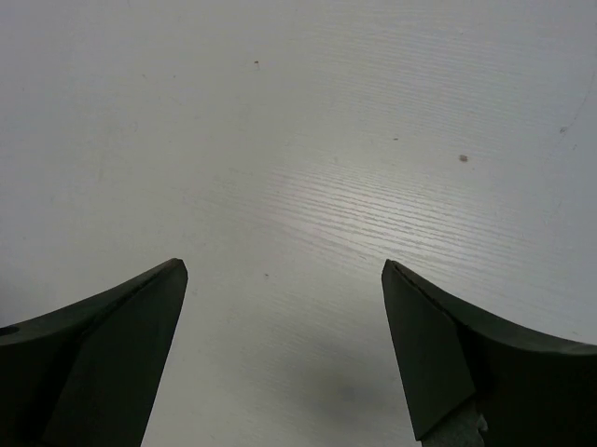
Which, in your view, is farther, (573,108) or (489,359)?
(573,108)

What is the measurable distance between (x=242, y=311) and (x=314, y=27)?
26.7cm

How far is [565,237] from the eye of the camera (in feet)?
0.861

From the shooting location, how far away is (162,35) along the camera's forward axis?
1.240 ft

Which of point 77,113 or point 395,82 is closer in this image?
point 395,82

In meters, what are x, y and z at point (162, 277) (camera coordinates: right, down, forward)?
(-0.047, 0.017, 0.125)

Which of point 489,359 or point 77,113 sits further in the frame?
point 77,113

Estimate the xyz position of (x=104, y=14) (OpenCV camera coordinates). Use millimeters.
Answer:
(-217, -240, 402)

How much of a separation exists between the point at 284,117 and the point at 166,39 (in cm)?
16.3

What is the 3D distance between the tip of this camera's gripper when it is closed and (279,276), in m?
0.165

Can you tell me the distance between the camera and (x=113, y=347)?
0.092 metres

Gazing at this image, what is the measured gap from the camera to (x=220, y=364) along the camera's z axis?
315 mm

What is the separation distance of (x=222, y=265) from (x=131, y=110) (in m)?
0.194

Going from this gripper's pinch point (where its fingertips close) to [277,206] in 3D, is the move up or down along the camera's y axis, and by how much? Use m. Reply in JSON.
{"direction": "up", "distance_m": 0.037}

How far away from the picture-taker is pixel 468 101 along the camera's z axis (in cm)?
29.2

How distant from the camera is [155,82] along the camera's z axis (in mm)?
372

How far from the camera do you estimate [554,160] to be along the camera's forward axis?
0.889 feet

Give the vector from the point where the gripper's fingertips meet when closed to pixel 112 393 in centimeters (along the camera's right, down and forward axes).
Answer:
(-4.1, 2.6, -5.7)

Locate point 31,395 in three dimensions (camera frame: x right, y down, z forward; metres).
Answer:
(-0.048, 0.030, 0.065)

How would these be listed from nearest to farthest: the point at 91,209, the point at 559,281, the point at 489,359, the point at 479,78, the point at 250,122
1. the point at 489,359
2. the point at 559,281
3. the point at 479,78
4. the point at 250,122
5. the point at 91,209

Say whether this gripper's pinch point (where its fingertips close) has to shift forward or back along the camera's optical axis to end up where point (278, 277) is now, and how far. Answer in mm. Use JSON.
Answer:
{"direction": "forward", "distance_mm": 163}

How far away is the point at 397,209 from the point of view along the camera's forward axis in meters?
0.295

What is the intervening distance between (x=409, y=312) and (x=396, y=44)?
0.908 ft

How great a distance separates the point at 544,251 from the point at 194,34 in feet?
1.220

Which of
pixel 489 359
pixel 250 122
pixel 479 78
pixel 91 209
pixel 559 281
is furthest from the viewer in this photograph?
pixel 91 209

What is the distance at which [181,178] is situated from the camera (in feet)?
1.145

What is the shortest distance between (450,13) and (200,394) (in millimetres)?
391
